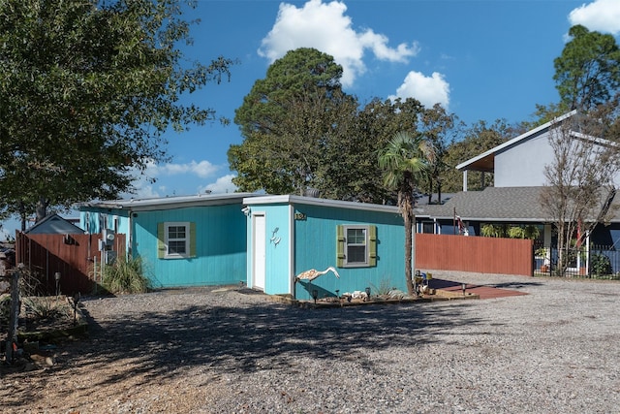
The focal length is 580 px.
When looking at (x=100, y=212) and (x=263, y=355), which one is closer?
(x=263, y=355)

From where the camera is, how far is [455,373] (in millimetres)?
7762

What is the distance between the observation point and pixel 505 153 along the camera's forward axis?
30109 millimetres

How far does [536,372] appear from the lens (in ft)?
25.7

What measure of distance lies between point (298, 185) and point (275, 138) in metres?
3.22

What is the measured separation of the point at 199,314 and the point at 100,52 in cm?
588

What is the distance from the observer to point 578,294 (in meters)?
17.4

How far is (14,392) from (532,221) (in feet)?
73.8

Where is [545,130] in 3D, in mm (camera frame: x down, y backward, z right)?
(-3739, -28328, 11525)

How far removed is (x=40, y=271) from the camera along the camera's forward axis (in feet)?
50.7

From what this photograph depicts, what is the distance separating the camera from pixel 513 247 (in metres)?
24.2

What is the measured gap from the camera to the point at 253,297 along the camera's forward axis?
1498cm

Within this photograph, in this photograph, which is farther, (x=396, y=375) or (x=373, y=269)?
(x=373, y=269)

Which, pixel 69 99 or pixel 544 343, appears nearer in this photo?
pixel 69 99

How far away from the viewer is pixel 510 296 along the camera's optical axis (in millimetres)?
16797

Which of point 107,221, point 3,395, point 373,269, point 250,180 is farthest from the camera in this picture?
point 250,180

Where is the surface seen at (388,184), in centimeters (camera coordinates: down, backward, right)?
(-57, -1495, 204)

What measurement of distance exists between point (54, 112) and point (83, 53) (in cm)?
123

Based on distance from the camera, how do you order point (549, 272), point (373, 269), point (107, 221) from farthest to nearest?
point (549, 272)
point (107, 221)
point (373, 269)

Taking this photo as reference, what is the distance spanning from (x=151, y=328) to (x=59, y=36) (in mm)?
5439

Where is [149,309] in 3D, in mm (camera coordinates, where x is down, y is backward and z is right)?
(2294, -12953, -3582)

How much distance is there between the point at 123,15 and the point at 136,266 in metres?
8.47

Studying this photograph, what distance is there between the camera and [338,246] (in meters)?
15.7
